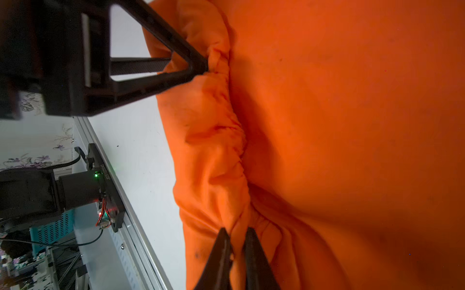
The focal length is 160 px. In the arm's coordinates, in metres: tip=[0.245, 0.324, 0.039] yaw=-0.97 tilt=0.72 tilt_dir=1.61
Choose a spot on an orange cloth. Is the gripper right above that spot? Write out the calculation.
Orange cloth: pixel (341, 81)
Where the gripper would land: (249, 222)
Offset right in the picture: about 0.046 m
Offset up in the picture: about 0.081 m
Picture right, in the arm's axes = (cos(yaw), sin(yaw)) = (cos(-0.97), sin(-0.97)) = (0.565, -0.825)
Picture up, in the arm's axes = (-sin(yaw), cos(yaw)) = (0.825, 0.565)
Move = offset right * picture right + offset up * picture up = 0.046 * (0.565, -0.825) + 0.081 * (0.825, 0.565) = (0.093, 0.008) m
Goal = tip + move = (0.245, 0.324) + (0.093, 0.008) = (0.338, 0.332) m
Distance to move = sqrt(0.093^2 + 0.008^2) = 0.093 m
Lined up (within 0.02 m)? 0.093 >= 0.02, so no
